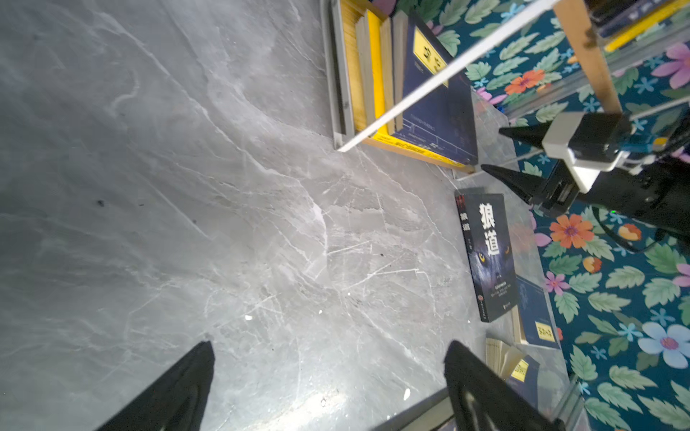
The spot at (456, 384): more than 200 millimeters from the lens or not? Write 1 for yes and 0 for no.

0

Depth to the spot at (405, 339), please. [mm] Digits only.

296

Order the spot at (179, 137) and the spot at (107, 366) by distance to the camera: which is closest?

spot at (107, 366)

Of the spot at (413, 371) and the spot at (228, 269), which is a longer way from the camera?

spot at (413, 371)

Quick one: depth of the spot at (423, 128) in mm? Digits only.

297

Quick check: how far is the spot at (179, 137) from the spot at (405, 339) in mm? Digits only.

309

